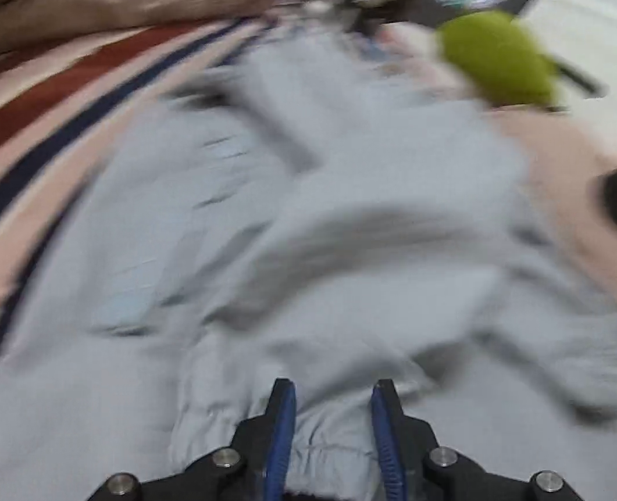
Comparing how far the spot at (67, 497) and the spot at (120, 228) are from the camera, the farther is the spot at (120, 228).
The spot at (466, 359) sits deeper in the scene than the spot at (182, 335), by 1.4 in.
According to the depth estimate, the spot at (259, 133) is 10.5 in from the camera.
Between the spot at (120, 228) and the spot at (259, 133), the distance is 5.5 in.
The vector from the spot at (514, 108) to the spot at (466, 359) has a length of 28.5 in.
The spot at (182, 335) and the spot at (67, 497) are 3.1 in apart.
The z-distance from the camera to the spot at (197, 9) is 24.0 in.
